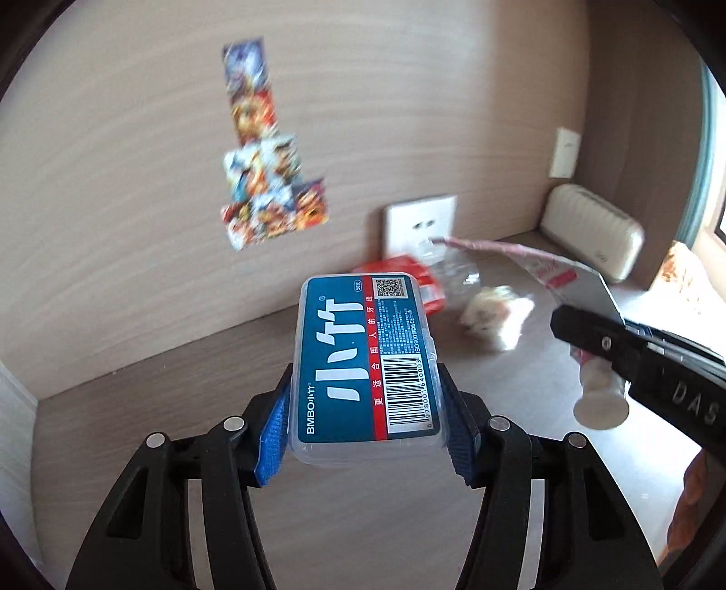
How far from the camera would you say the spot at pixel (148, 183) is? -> 14.1 centimetres
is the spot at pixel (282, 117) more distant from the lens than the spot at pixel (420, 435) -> Yep
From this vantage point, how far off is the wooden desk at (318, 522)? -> 13.5 centimetres
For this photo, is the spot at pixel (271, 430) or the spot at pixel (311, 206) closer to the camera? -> The spot at pixel (271, 430)
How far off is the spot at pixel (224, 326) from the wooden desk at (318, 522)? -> 19.8 centimetres
